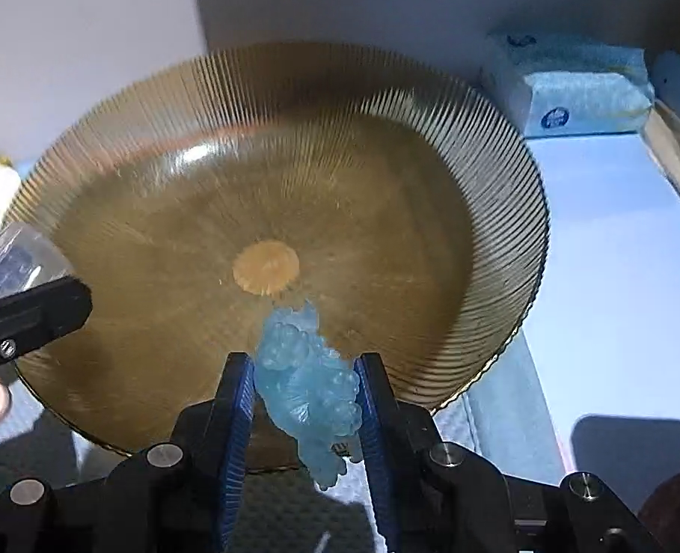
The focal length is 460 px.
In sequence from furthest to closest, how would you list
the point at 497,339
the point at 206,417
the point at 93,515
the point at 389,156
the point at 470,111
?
the point at 389,156, the point at 470,111, the point at 497,339, the point at 206,417, the point at 93,515

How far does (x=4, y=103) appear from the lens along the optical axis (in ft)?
0.986

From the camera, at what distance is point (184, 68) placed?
0.277 m

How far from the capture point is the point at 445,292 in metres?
0.243

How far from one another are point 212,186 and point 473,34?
0.860 ft

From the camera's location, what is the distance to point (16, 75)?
0.285 m

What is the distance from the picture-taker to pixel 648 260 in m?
0.264

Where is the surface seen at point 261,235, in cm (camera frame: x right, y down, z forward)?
(-4.8, -2.5, 27.7)

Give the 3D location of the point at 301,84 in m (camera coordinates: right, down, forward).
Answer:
(-0.026, -0.134, 0.301)

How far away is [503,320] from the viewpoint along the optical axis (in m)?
0.174

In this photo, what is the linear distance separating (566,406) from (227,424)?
0.617ft

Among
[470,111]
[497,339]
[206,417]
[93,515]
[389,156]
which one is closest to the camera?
[93,515]

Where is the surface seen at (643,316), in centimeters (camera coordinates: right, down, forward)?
(18.7, 2.8, 23.8)

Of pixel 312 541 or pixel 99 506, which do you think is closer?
pixel 99 506

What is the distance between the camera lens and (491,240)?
0.760 ft

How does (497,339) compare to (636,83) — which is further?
(636,83)

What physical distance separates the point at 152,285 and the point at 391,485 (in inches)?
8.35

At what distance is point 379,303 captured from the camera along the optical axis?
0.808ft

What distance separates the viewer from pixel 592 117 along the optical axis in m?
0.331

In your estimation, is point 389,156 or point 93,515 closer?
point 93,515

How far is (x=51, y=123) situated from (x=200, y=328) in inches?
10.19

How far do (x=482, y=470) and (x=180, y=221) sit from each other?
0.251 meters

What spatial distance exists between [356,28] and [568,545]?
1.206 feet
